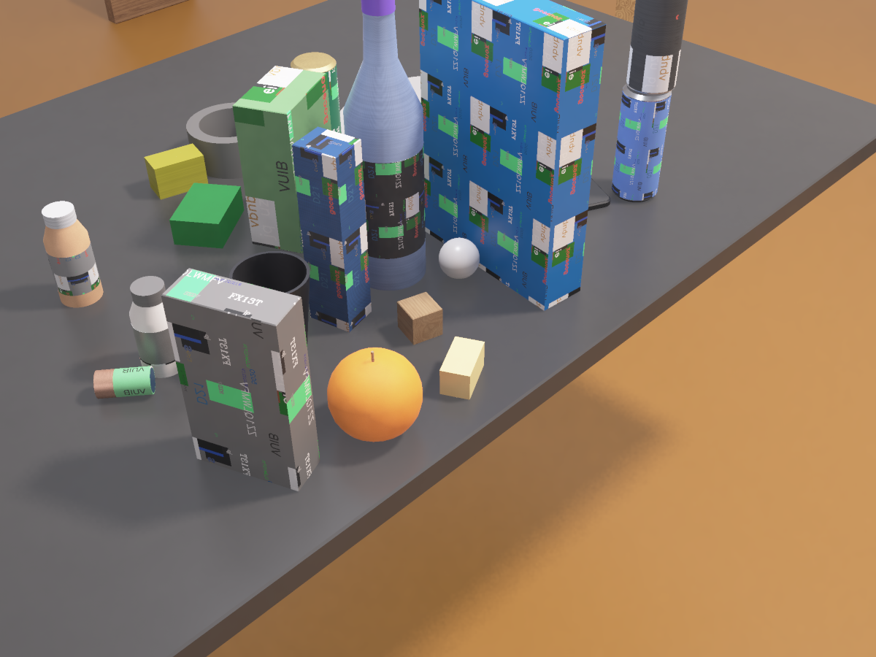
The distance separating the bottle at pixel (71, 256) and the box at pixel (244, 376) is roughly 32.5 centimeters.
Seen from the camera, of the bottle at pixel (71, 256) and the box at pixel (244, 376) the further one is the bottle.
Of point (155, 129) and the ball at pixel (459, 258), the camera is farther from point (155, 129).
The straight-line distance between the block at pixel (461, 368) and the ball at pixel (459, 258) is 16.5 centimeters.
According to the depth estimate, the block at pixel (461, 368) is 92.8 centimeters from the camera.
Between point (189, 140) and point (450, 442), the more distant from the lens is point (189, 140).
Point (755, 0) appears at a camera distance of 343.8 centimeters.
